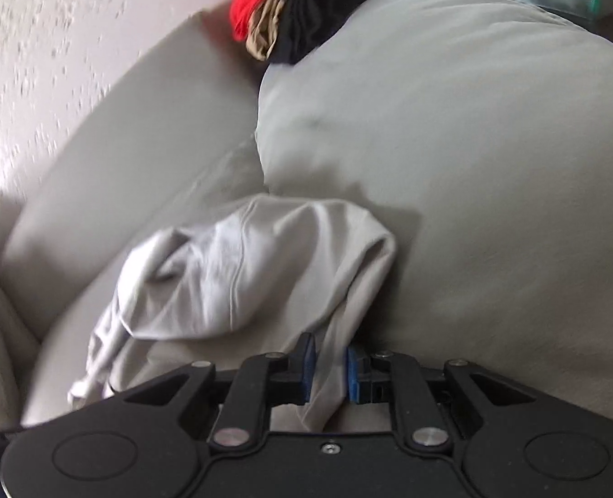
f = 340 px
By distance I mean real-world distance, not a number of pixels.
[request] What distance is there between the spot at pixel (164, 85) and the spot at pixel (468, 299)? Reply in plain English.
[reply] I get 561 mm.
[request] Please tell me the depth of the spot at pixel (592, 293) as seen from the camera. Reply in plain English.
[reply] It's roughly 75 mm from the lens.
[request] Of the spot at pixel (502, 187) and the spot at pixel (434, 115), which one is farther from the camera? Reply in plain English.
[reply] The more distant is the spot at pixel (434, 115).
